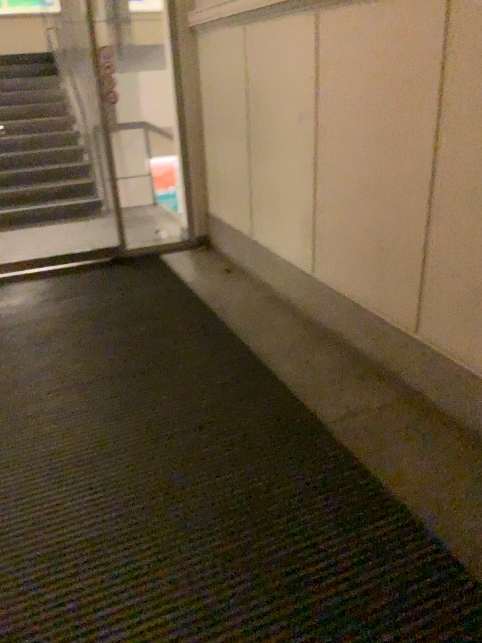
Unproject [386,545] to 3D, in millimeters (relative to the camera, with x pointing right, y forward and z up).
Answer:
(478, 1753, -750)

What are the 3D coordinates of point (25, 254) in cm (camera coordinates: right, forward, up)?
(-186, 466, 53)

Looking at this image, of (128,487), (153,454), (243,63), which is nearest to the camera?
(128,487)

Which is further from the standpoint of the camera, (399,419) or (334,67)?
(334,67)

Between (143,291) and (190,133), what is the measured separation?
1.60m

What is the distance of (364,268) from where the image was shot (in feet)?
8.79

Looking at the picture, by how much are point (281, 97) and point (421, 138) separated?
122cm

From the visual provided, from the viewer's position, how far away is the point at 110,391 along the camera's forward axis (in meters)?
2.71

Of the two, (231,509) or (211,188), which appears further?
(211,188)

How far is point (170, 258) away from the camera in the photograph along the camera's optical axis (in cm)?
457

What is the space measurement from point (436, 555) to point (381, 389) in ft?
3.22

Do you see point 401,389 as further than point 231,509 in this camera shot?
Yes

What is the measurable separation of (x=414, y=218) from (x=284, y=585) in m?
1.49

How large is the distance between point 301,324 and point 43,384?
4.97ft

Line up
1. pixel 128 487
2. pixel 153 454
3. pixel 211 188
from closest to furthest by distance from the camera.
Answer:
pixel 128 487
pixel 153 454
pixel 211 188

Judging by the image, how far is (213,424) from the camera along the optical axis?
2.42m

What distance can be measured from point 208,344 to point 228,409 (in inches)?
26.6

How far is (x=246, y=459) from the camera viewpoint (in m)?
2.19

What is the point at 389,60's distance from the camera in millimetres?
2195

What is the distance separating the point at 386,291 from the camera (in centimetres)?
253

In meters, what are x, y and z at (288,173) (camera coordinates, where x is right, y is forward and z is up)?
(0.29, 3.22, 0.84)

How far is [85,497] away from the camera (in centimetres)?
203

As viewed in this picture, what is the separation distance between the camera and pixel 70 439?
2.36m
